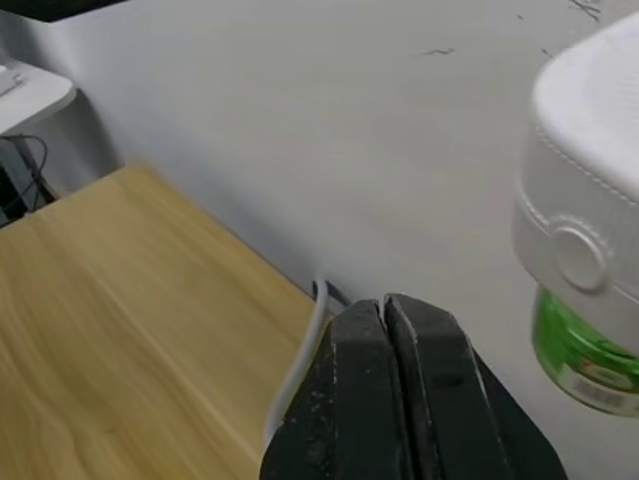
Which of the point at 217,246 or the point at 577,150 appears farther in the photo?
the point at 217,246

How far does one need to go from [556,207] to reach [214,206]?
471mm

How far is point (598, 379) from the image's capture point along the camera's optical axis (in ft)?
0.447

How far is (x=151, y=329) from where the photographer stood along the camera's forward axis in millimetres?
417

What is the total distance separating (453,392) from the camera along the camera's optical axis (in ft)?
0.231

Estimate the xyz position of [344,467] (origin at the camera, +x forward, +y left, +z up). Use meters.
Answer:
(0.061, -0.002, -0.022)

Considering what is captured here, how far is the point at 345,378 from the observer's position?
71mm

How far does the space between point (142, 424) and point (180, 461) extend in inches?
1.46

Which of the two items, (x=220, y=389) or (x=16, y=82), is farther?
(x=16, y=82)

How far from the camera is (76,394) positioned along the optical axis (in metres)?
0.387

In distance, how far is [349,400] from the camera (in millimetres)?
69

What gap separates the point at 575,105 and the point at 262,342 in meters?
0.310

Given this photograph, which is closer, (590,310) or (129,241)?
(590,310)

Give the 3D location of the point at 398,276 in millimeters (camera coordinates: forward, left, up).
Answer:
(361, -46, -21)

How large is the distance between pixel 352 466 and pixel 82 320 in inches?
16.11

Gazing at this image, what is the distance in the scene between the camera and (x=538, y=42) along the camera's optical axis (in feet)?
0.650

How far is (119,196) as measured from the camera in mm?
542

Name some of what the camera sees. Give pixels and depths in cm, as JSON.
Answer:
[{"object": "green bottle", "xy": [606, 358], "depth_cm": 12.9}]
